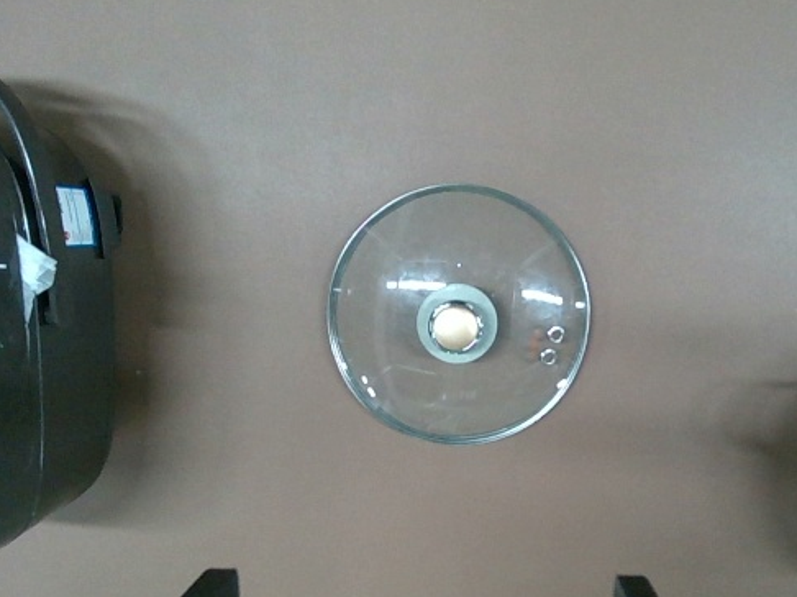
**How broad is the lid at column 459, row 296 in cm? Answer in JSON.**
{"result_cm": 24.2}

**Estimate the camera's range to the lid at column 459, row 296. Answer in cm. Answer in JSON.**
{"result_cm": 54.7}

